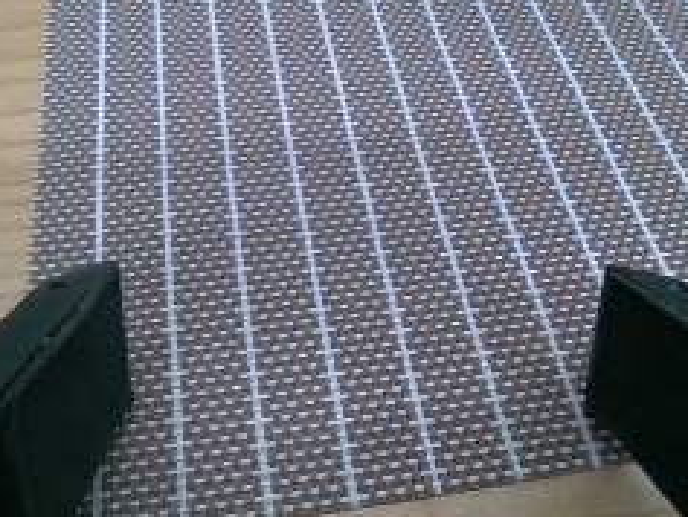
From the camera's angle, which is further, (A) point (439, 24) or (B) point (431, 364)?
(A) point (439, 24)

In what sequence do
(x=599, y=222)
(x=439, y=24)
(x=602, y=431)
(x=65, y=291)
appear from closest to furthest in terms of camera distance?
1. (x=65, y=291)
2. (x=602, y=431)
3. (x=599, y=222)
4. (x=439, y=24)

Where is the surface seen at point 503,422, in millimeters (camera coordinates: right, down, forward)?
(25, 26, 101)

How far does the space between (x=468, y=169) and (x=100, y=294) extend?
0.251ft

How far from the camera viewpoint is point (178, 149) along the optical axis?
12.5 cm

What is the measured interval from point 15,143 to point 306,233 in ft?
0.206

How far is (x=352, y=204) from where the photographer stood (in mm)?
121

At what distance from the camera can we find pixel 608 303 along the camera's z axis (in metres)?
0.088

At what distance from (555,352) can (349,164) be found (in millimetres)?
52

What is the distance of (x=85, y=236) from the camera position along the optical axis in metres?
0.114

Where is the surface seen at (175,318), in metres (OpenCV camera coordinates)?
(-0.029, 0.010, 0.107)

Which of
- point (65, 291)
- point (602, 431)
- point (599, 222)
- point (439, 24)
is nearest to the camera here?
point (65, 291)

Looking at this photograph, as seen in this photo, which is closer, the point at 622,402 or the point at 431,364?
the point at 622,402

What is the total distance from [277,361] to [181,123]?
0.184ft

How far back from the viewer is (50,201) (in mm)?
117

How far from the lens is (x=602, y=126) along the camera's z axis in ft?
0.442

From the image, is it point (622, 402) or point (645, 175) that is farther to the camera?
point (645, 175)

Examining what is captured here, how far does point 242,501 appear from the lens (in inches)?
3.66

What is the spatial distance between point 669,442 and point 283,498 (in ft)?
0.172

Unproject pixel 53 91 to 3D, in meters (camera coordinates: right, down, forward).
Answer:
(-0.062, -0.036, 0.132)

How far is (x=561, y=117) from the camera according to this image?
0.444 ft

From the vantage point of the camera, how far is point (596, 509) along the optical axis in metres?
0.095
